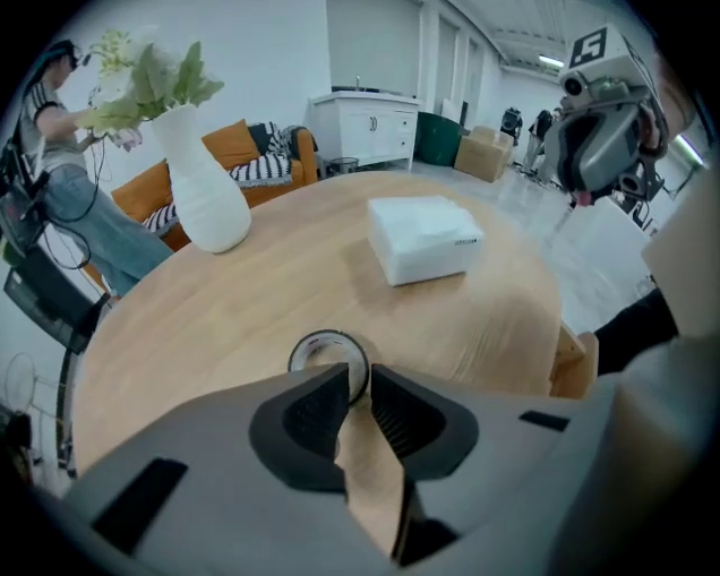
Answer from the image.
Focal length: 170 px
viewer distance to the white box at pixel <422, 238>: 134 mm
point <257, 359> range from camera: 126 mm
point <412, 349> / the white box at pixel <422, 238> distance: 91 mm
